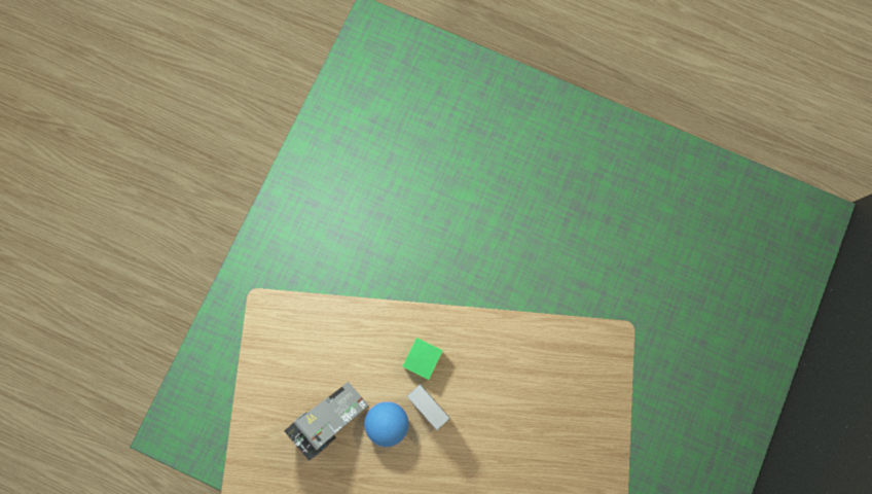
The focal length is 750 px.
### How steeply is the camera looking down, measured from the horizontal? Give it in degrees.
80

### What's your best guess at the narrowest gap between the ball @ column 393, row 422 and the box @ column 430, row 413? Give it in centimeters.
1.8

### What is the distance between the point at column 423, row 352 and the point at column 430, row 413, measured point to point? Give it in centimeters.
10.2

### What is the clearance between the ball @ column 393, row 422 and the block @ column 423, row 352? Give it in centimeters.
5.4

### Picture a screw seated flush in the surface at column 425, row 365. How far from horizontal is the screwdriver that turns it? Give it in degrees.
90

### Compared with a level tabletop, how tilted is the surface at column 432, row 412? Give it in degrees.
0

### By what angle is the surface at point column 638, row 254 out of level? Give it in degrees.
0

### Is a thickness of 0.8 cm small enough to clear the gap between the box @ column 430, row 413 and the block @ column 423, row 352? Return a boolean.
true

